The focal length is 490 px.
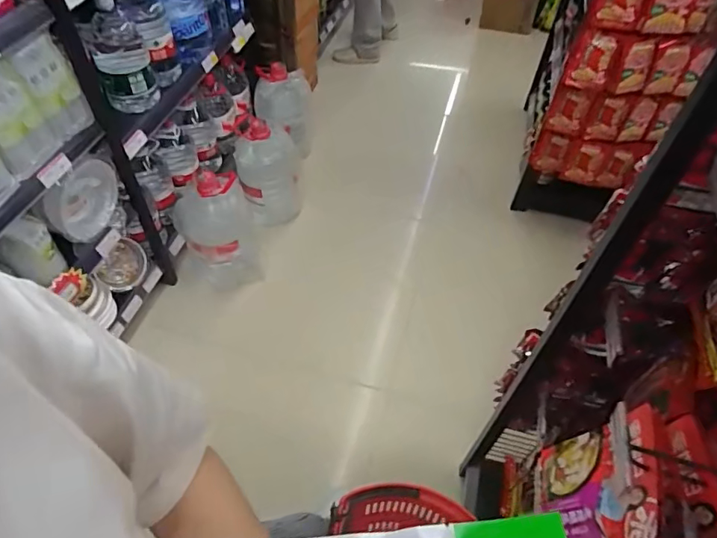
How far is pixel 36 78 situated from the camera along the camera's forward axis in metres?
1.099

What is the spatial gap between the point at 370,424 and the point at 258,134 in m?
1.149

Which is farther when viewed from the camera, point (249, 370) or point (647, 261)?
point (249, 370)

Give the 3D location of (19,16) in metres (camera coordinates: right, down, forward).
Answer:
(-0.738, -0.549, 1.021)

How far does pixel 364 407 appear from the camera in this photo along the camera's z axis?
5.788 feet

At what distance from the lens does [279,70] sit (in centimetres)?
210.6

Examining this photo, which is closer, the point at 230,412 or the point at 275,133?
the point at 230,412

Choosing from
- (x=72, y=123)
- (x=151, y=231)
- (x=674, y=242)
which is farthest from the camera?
(x=151, y=231)

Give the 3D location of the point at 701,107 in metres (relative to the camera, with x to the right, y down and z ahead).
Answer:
(0.355, -0.168, 0.528)

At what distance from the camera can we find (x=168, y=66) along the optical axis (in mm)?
1633

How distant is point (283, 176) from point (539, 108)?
4.398 feet

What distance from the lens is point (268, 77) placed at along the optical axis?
2108 millimetres

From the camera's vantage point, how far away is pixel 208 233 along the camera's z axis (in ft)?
5.400

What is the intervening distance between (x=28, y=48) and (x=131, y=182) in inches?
20.57

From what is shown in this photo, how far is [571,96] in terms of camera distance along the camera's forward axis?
166.2 cm

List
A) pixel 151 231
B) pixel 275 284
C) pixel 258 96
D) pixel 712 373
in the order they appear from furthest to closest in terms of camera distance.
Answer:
pixel 258 96, pixel 275 284, pixel 151 231, pixel 712 373

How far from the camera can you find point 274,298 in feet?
5.960

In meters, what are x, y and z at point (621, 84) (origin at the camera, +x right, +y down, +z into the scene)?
(0.813, -0.574, 1.570)

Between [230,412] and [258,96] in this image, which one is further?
[258,96]

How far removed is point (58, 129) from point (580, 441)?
1305 millimetres

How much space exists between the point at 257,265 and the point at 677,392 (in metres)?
1.423

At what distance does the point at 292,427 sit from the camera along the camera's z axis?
1749 millimetres

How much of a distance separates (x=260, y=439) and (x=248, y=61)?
167.5 centimetres
